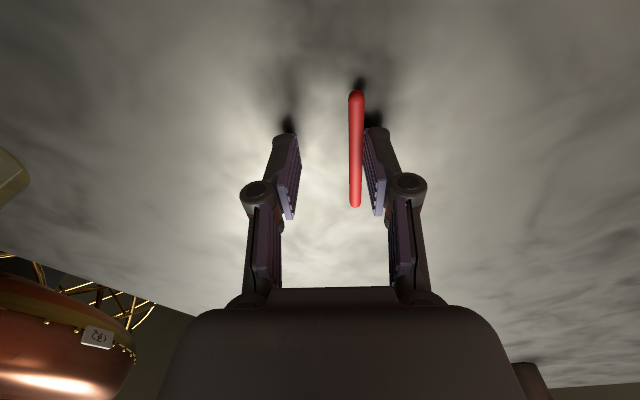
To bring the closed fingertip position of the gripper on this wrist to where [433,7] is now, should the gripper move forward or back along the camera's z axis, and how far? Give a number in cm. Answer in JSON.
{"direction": "back", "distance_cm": 3.4}

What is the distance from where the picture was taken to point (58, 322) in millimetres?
303

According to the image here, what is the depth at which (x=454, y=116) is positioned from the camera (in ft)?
0.437

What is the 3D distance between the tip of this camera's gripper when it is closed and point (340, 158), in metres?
0.021

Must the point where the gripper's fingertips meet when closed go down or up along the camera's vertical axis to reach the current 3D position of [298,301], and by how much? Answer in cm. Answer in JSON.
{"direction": "down", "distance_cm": 4.5}

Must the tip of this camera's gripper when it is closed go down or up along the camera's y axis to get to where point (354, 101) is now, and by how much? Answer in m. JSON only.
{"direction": "up", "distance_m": 0.028}

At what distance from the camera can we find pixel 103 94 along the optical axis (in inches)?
5.07

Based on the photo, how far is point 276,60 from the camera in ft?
0.379

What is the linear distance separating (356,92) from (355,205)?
0.246 ft

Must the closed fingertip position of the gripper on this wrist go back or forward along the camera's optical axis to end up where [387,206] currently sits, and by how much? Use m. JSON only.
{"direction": "back", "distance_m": 0.027}

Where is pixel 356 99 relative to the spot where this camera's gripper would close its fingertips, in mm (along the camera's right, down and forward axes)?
(11, -28, -17)

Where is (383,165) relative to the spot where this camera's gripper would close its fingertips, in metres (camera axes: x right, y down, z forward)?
(0.022, 0.004, -0.025)

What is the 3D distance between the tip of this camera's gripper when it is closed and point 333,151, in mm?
19

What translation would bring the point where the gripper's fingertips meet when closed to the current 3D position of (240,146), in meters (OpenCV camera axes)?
(-0.054, -0.012, 0.015)

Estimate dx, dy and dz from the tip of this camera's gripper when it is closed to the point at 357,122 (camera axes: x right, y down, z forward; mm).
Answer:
(13, -20, -9)

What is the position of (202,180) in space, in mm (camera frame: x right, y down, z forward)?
(-80, -13, 169)

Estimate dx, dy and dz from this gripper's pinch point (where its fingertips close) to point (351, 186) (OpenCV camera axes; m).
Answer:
(0.014, 0.011, 0.024)

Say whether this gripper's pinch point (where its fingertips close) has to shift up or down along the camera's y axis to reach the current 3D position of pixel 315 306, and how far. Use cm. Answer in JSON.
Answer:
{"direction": "down", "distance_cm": 4.5}
